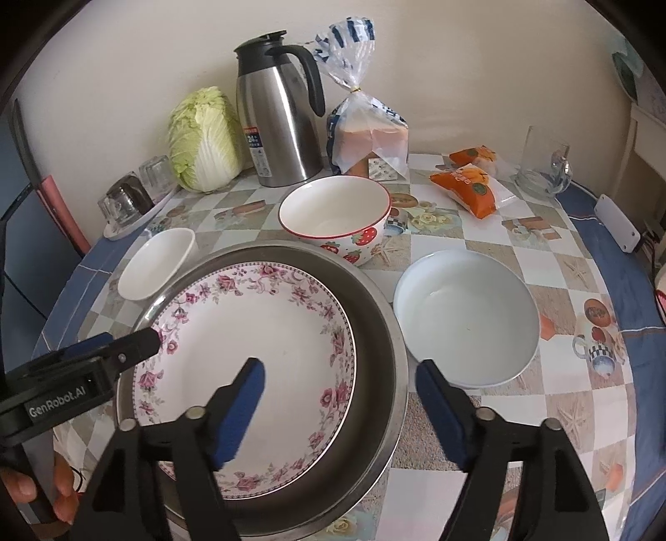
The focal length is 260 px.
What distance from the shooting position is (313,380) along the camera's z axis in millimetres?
166

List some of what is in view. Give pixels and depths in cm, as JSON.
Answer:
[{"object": "flowered plate", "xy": [250, 333], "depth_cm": 20.1}, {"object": "plain white bowl", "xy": [466, 316], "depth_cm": 19.6}, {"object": "red-rimmed bowl", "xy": [335, 212], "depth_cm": 29.8}]

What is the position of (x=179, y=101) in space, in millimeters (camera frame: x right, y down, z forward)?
(-386, -467, 397)

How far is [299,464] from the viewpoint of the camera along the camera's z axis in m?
0.115

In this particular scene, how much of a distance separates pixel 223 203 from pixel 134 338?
357 mm

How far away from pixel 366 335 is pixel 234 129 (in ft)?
1.475

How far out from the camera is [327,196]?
284 millimetres

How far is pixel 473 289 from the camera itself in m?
0.196

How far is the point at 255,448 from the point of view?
5.49 inches

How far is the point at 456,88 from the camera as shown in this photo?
12.52 inches

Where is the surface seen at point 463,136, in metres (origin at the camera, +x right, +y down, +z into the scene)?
(0.248, -0.309, 0.390)

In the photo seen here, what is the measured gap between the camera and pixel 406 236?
29.0 cm

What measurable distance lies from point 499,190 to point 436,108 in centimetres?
22.5

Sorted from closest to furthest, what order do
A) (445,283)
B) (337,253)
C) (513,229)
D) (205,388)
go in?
(205,388), (445,283), (337,253), (513,229)

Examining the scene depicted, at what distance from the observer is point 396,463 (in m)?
0.152

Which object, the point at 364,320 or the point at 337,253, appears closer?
the point at 364,320

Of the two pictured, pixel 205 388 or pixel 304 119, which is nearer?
pixel 205 388

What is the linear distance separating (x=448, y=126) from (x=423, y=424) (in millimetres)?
497
